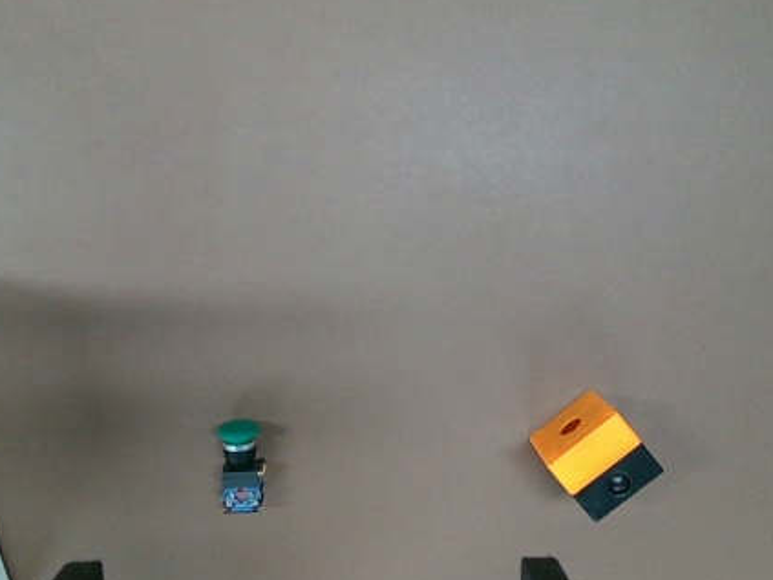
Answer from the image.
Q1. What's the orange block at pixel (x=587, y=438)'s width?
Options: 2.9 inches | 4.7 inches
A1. 2.9 inches

